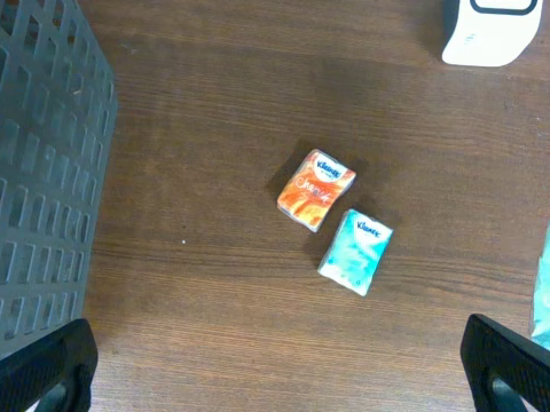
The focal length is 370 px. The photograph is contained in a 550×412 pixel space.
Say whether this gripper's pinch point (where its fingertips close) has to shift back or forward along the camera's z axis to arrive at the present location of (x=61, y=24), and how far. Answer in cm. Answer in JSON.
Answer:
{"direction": "forward", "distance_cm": 19.2}

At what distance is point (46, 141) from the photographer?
282mm

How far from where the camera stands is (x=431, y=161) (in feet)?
1.413

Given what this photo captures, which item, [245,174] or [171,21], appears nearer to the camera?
[245,174]

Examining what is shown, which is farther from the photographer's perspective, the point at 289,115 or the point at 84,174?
the point at 289,115

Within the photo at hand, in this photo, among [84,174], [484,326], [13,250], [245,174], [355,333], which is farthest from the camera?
[245,174]

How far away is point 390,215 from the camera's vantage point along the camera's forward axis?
1.368 ft

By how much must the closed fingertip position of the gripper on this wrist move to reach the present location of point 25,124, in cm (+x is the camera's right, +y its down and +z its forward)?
(-16.9, -8.9, 15.8)

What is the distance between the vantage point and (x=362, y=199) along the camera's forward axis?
0.421 metres

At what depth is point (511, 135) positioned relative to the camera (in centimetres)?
43.8

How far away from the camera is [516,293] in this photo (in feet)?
1.313

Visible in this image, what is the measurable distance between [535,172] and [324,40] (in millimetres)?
298

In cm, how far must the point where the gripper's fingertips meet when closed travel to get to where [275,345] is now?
31.4

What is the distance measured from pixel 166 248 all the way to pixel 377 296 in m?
0.234

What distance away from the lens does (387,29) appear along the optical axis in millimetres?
466

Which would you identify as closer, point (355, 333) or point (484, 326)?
point (484, 326)

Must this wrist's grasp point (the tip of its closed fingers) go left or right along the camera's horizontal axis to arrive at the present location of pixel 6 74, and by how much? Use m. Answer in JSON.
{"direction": "left", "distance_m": 0.164}

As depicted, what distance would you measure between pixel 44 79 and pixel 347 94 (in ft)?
1.028

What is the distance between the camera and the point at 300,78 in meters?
0.451

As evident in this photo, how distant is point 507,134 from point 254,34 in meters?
0.330

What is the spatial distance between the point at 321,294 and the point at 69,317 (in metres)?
0.252

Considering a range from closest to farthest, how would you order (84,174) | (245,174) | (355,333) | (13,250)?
(13,250) < (84,174) < (355,333) < (245,174)

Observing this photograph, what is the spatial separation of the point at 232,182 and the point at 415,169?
21.2cm

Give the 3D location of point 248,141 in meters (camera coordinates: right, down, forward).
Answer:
(-0.031, -0.075, 0.433)

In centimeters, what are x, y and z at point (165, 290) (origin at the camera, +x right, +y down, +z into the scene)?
(-11.7, 9.0, 39.8)

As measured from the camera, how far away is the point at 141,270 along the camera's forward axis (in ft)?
1.319

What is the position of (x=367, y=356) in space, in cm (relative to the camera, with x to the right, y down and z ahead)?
(9.7, 15.8, 38.6)
